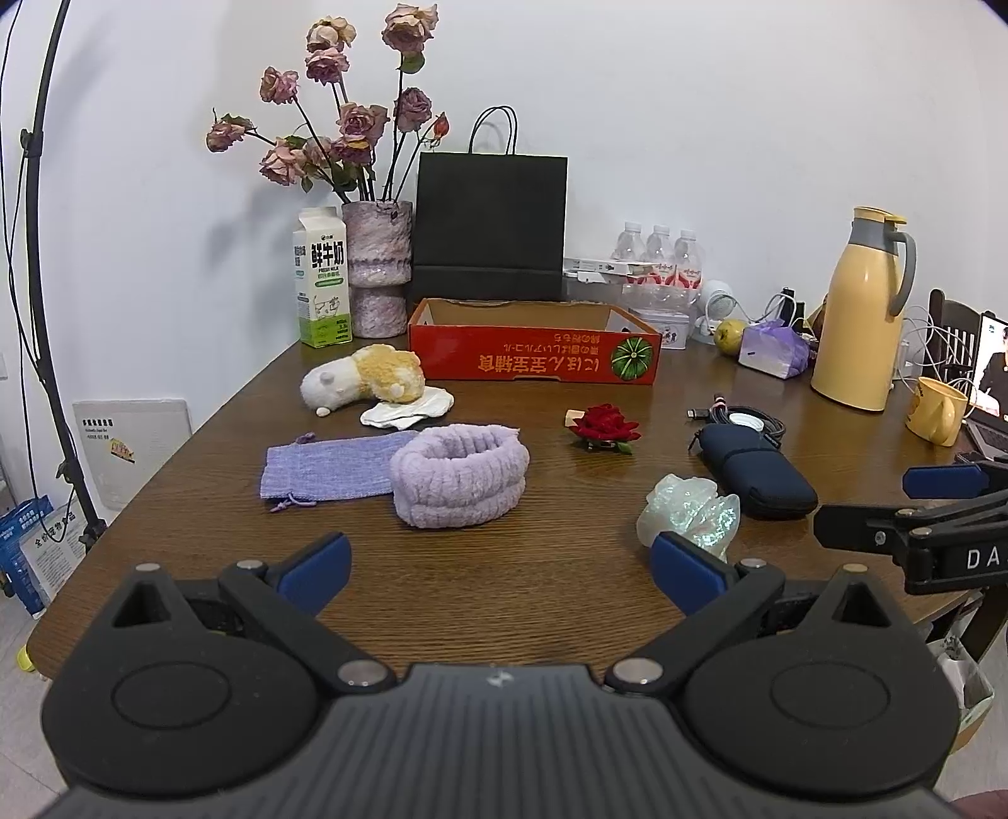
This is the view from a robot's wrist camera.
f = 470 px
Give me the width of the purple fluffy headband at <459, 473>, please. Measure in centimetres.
Something like 9.1 centimetres.
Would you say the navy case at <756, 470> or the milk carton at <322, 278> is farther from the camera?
The milk carton, I'd say.
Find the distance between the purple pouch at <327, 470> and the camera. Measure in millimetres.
That's 361 millimetres.
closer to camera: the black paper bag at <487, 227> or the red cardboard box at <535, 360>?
The red cardboard box is closer to the camera.
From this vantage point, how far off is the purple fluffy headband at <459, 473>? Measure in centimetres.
I'd estimate 28.5 centimetres.
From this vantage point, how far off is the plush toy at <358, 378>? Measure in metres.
Depth: 0.487 metres.
